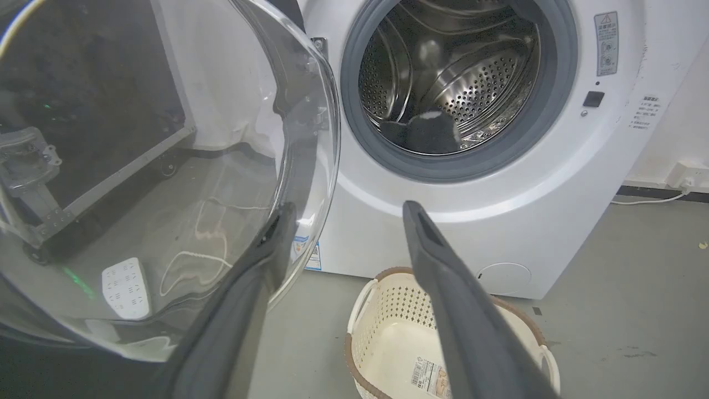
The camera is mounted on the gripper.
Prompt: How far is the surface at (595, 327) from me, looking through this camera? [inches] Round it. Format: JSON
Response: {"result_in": 23}

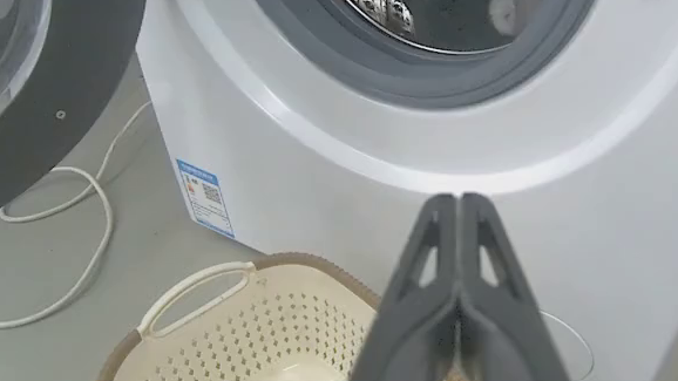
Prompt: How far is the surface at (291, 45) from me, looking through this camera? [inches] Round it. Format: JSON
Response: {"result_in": 22}

